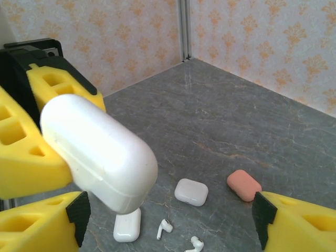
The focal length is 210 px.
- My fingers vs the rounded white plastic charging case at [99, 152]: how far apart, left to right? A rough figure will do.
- 3 centimetres to the left.
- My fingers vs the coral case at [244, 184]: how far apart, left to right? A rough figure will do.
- 14 centimetres to the right.
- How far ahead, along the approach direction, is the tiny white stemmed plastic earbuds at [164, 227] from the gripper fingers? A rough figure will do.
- 16 centimetres.
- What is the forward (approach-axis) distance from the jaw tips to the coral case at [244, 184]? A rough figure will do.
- 22 centimetres.
